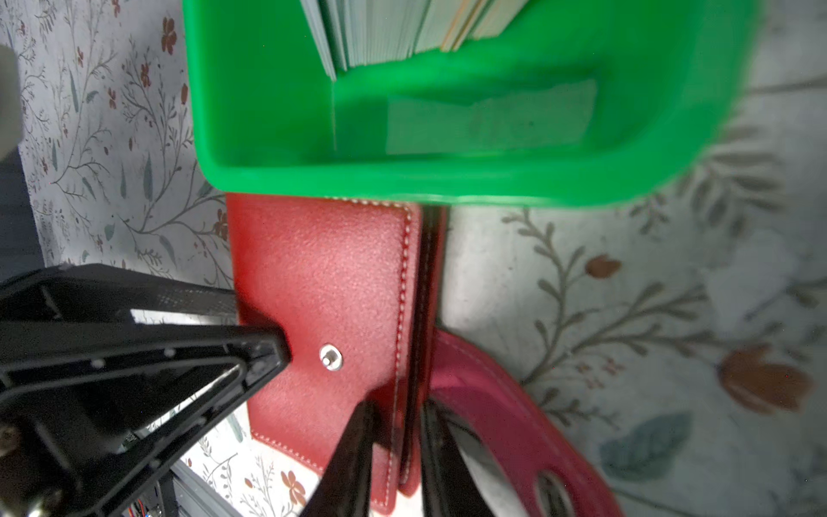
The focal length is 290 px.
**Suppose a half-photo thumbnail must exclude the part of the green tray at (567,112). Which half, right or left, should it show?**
left

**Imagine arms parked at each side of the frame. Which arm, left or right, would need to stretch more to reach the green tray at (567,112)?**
left

